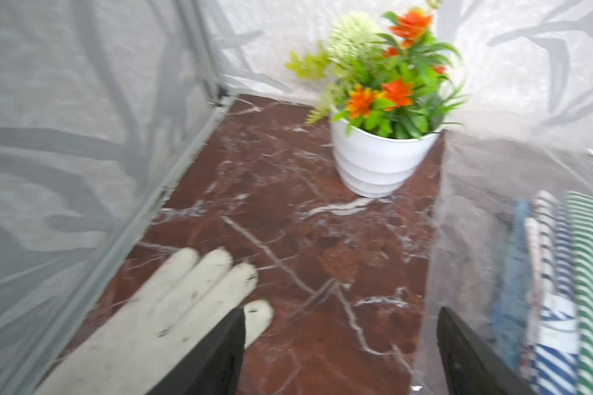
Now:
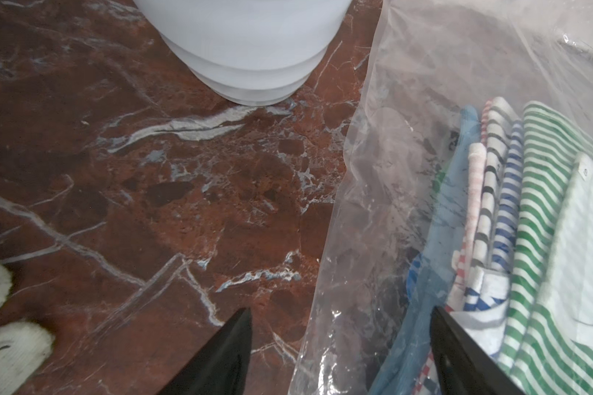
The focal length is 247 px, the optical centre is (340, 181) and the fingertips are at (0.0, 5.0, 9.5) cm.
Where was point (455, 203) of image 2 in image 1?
[520, 259]
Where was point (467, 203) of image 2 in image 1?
[529, 256]
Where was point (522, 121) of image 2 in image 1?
[564, 204]
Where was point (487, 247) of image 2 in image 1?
[552, 283]
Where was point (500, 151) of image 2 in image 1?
[549, 223]
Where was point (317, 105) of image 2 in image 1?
[409, 197]
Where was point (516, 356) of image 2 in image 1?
out of view
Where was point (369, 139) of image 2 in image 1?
[448, 218]
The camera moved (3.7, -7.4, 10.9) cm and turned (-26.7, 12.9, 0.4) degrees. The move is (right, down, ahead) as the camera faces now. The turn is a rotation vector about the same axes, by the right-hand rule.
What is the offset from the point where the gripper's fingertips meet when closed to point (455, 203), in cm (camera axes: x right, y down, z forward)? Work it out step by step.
Same point in image 1: (520, 259)
Lens distortion: small
With the camera's turn undone = (520, 259) rotated by (26.7, -12.9, -0.4) degrees = (442, 138)
Parallax in y = 138 - 203 = -65 px
Pixels from centre = 138 - 181 = -43 px
Depth = (focal length * move down - pixels from centre * move ahead) / parallax = (247 * (-7.4) - (-43) * 10.9) / (-65) = (-1827.8 - (-468.7)) / (-65) = -1359.1 / (-65) = 20.9 cm
Right of the camera = (x - centre x) * depth / focal length = (455 - 340) * 20.9 / 247 = 9.7 cm
Down from the camera = (y - centre y) * depth / focal length = (203 - 181) * 20.9 / 247 = 1.9 cm
Offset = (right, down, depth) - fingertips = (9.7, 1.9, 20.9) - (0.0, 5.0, 9.5) = (9.7, -3.1, 11.4) cm
If I closed now, would that point be between the fingertips? no
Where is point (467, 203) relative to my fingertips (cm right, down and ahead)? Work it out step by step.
Same point in image 1: (529, 256)
Lens distortion: small, but non-square pixels can throw off triangulation
Estimated depth ~ 18.9 cm
Right of the camera = (x - centre x) * depth / focal length = (467 - 340) * 18.9 / 247 = 9.7 cm
Down from the camera = (y - centre y) * depth / focal length = (203 - 181) * 18.9 / 247 = 1.7 cm
Offset = (right, down, depth) - fingertips = (9.7, 1.7, 18.9) - (0.0, 5.0, 9.5) = (9.7, -3.3, 9.4) cm
If I closed now, would that point be between the fingertips? no
